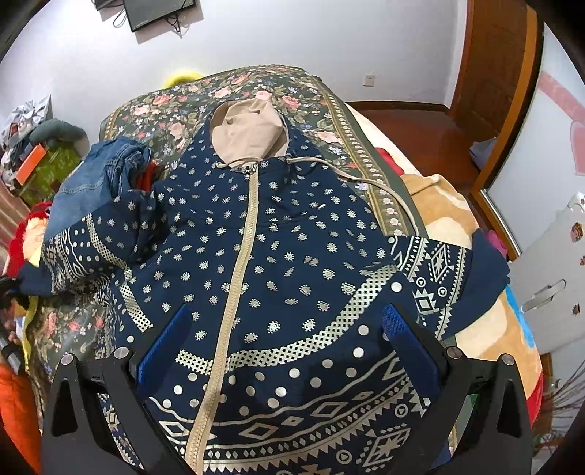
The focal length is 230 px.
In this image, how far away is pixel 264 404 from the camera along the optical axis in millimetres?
125

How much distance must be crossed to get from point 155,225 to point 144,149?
0.19 metres

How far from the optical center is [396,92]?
129.4 centimetres

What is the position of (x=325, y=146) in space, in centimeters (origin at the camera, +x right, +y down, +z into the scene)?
(7.2, -17.5, 38.3)

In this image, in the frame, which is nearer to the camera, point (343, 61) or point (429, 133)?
point (343, 61)

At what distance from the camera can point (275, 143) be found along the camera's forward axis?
31.7 cm

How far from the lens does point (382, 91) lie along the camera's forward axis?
4.217 ft

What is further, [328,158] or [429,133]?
[429,133]

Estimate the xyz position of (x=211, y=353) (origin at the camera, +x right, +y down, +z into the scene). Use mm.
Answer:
(-64, 95, 169)

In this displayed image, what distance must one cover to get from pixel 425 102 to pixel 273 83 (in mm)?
1688

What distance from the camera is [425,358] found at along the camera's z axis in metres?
0.06

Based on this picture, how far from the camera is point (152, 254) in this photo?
0.26 meters

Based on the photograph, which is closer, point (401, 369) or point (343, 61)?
point (401, 369)

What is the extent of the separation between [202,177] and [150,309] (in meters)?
0.20

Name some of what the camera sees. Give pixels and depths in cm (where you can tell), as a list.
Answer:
- floral bedspread (205, 95): 52.1 cm
- peach blanket (486, 329)
- navy hooded jacket (278, 256): 23.7 cm

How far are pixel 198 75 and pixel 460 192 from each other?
158.8cm

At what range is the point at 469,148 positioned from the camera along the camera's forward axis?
1.05 meters

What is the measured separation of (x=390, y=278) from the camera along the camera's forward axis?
0.16 metres
